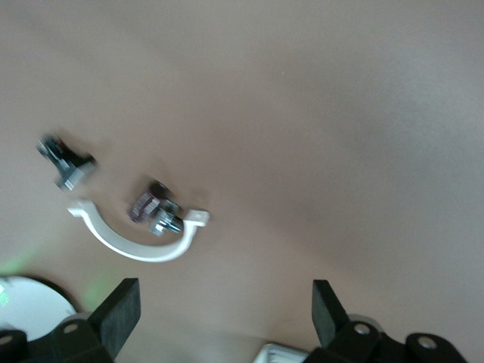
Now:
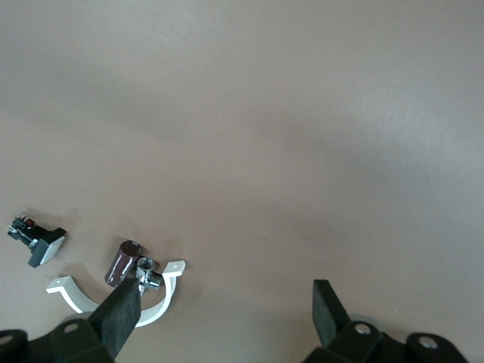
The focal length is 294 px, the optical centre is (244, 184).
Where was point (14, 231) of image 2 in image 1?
[43, 147]
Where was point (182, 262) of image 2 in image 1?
[205, 213]
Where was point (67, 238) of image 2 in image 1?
[96, 167]
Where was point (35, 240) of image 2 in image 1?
[63, 161]
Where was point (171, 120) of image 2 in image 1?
[227, 66]
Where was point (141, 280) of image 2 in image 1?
[163, 222]
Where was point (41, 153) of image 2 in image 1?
[81, 73]
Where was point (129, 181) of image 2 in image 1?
[169, 122]
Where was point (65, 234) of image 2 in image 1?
[94, 162]
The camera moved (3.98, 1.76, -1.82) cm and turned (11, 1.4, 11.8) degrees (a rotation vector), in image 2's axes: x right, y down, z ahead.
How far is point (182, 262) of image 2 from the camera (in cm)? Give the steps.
Match in image 1: (205, 213)
Lens distortion: small
With the camera's turn undone = (205, 213) rotated by (-11, -1.4, -11.8) degrees = (209, 280)
Shift in x = 209 - 182 = 27 px
Pixels from centre = 209 - 244 = -35 px
Depth = (focal length · move right - pixels from centre · move ahead) / shift = (294 · 3.98 - (-35) · (-1.82)) / 27 = (1170.12 - 63.7) / 27 = 1106.42 / 27 = 41.0 cm
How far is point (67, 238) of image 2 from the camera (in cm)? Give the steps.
Match in image 1: (96, 167)
Lens distortion: small
With the camera's turn undone = (96, 167) rotated by (-11, -1.4, -11.8) degrees = (90, 256)
Shift in x = 90 - 67 = 23 px
Pixels from centre = 90 - 244 = -154 px
Depth = (focal length · move right - pixels from centre · move ahead) / shift = (294 · 3.98 - (-154) · (-1.82)) / 23 = (1170.12 - 280.28) / 23 = 889.84 / 23 = 38.7 cm
